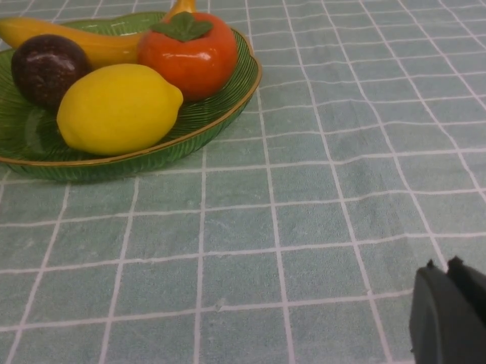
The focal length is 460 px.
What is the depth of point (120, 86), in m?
0.310
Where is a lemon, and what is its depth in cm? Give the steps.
Position in the image: (120, 102)
Opposite edges: (58, 124), (181, 93)
Span in the image = √((181 − 58)² + (124 − 93)²) = 127 px
True span ≈ 8.7 cm
Distance from the camera = focal length × true span ÷ span in the image = 460 × 8.7 ÷ 127 = 31.5 cm
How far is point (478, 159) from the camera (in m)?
0.339
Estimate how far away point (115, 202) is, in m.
0.319
